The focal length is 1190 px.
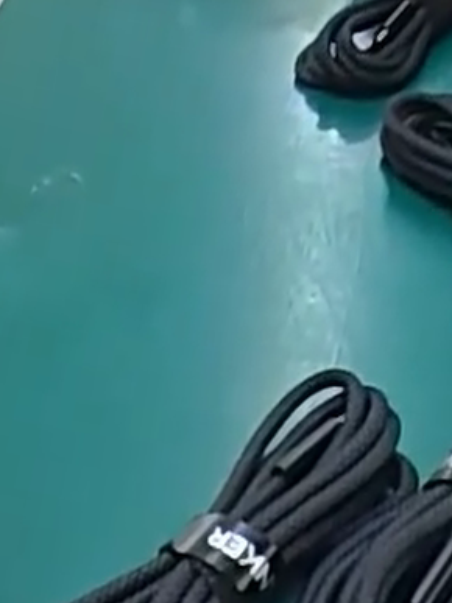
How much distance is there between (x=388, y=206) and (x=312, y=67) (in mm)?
78

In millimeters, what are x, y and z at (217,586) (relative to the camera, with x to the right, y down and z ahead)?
(-2, 55, 235)

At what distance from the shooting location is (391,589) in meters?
0.23

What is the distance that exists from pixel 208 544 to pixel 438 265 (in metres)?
0.14

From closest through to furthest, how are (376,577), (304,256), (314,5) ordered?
(376,577), (304,256), (314,5)

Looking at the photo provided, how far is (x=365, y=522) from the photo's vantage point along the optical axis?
0.25 metres

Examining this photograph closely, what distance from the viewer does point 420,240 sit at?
0.35 m

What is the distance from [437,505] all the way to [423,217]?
129 mm

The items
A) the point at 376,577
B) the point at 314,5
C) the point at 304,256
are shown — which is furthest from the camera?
the point at 314,5

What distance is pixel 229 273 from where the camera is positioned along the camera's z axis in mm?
347

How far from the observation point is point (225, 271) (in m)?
0.35

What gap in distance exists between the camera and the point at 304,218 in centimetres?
35.9

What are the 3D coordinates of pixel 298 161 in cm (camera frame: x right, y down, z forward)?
(2.3, -4.5, 38.0)

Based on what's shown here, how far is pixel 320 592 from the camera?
0.24 metres

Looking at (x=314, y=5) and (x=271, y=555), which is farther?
(x=314, y=5)

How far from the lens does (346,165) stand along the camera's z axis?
0.38 m

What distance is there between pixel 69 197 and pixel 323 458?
15.2 centimetres

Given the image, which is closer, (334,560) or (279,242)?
(334,560)

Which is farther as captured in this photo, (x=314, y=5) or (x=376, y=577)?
(x=314, y=5)

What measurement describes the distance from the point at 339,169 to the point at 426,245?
0.144ft

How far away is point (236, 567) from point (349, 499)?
30mm

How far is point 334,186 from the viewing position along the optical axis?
372 millimetres

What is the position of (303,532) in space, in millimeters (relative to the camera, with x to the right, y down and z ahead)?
(16, 47, 246)
